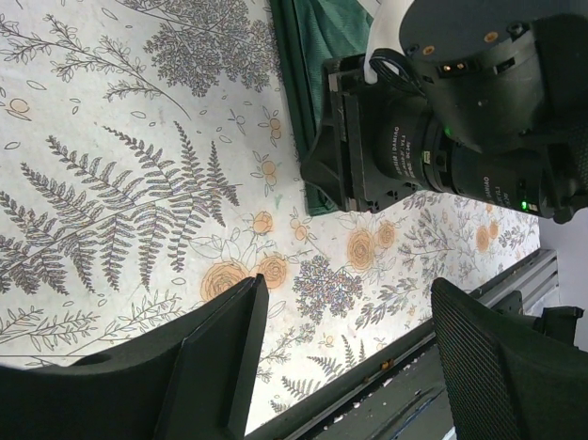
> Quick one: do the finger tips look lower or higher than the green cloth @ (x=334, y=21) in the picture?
lower
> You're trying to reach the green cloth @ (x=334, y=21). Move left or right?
left
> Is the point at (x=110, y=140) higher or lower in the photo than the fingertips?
higher
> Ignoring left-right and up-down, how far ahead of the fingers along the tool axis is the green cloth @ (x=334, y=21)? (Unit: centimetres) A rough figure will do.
30
